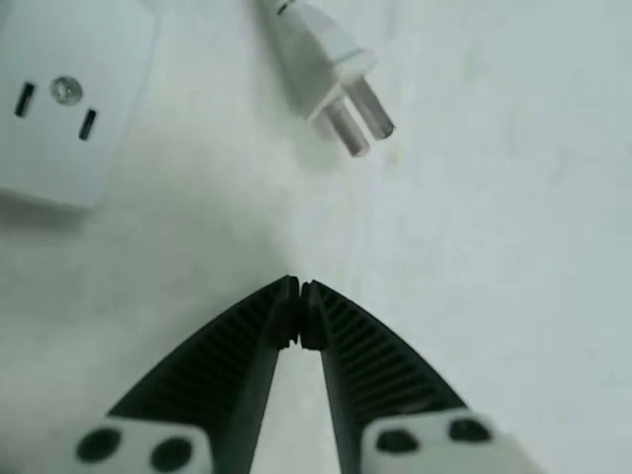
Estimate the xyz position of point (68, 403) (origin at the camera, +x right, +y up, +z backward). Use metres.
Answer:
(-0.075, -0.048, -0.130)

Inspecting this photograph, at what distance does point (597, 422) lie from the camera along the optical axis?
16.7cm

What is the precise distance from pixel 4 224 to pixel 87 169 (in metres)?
0.037

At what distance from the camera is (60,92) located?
94mm

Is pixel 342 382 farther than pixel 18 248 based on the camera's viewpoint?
No

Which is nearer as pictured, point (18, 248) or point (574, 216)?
point (18, 248)

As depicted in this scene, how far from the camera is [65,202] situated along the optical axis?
10.1 centimetres

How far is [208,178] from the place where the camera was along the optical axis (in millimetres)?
126

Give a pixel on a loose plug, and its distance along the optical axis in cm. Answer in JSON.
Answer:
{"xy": [318, 46], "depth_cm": 11.0}

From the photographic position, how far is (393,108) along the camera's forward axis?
132 mm

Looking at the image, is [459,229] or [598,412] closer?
[459,229]

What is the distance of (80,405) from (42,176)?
0.235 feet

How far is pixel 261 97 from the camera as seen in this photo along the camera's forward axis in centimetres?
12.5

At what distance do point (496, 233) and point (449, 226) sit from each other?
17mm

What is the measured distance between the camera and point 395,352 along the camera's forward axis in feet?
0.326

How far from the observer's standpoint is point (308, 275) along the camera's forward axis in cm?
13.6

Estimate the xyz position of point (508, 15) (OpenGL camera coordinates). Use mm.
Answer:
(54, 67, -134)

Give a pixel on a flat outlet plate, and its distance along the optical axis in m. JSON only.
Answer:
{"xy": [69, 88], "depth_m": 0.095}

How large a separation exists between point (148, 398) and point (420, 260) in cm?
8.9
